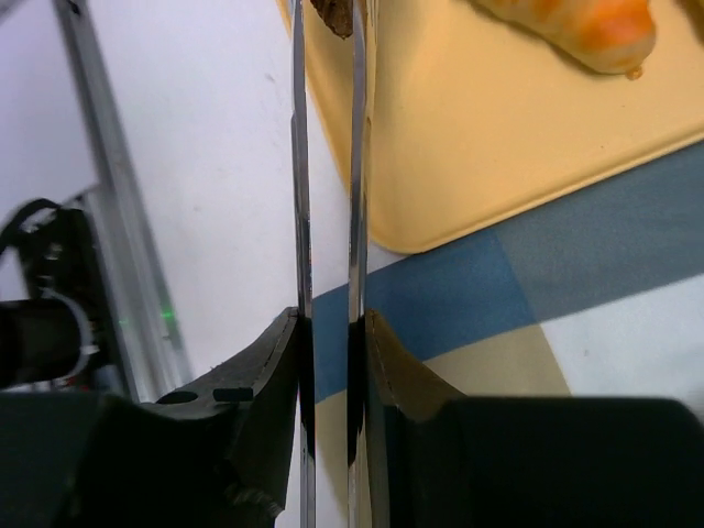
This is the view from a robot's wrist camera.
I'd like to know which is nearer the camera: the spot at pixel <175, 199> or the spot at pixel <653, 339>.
spot at pixel <653, 339>
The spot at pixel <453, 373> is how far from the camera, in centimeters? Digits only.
24
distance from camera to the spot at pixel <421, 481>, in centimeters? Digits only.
5
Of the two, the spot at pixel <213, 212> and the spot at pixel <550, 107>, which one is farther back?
spot at pixel <213, 212>
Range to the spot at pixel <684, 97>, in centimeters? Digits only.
20
